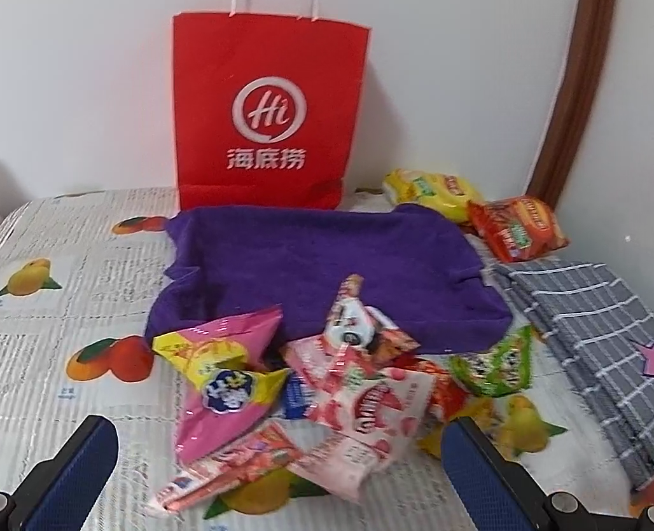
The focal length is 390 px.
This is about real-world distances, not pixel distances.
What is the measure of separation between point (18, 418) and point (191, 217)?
291mm

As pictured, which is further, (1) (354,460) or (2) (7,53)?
(2) (7,53)

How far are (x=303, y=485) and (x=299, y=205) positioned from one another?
0.376 meters

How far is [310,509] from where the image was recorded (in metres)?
0.222

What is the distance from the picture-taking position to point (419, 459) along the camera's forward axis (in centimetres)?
26.6

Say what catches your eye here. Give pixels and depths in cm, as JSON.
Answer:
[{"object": "red paper bag", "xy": [268, 109], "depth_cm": 43.4}, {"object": "purple towel", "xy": [326, 261], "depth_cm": 45.5}, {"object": "pink-and-yellow bag", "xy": [224, 376], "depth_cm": 24.1}]

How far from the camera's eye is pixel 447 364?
1.134ft

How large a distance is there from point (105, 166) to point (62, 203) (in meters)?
0.088

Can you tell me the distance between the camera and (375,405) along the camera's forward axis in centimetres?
25.5

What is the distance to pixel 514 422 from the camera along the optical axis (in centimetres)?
30.7

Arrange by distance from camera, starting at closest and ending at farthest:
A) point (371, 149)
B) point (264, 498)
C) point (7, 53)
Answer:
point (264, 498), point (7, 53), point (371, 149)

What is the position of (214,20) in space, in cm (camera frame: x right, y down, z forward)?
(-11.2, -27.1, 35.2)

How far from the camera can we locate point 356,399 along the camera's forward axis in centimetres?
25.1

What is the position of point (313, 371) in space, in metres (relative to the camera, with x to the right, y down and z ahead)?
(-0.009, 0.079, 0.283)

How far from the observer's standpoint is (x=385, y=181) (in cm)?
63.8

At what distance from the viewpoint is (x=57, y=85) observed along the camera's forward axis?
1.388 ft

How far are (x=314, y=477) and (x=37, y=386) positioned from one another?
240 millimetres

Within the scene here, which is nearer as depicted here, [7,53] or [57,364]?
[57,364]
